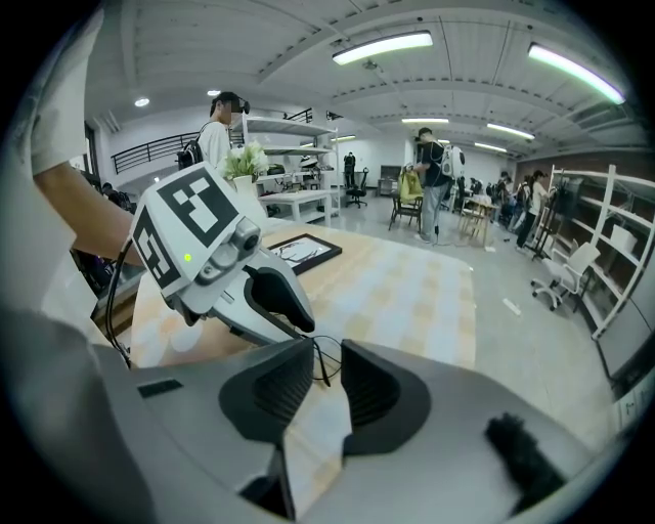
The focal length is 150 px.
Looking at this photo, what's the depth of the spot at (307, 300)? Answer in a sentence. The spot at (307, 300) appears at a camera distance of 18.8 cm.
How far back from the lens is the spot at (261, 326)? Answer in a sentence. The distance from the camera to the spot at (261, 326) is 12.7 cm.
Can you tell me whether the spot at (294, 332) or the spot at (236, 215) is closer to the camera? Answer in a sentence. Out of the spot at (294, 332) and the spot at (236, 215), closest to the camera is the spot at (236, 215).
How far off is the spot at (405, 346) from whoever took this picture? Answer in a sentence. The z-distance from the camera to the spot at (405, 346) is 16.4 cm.
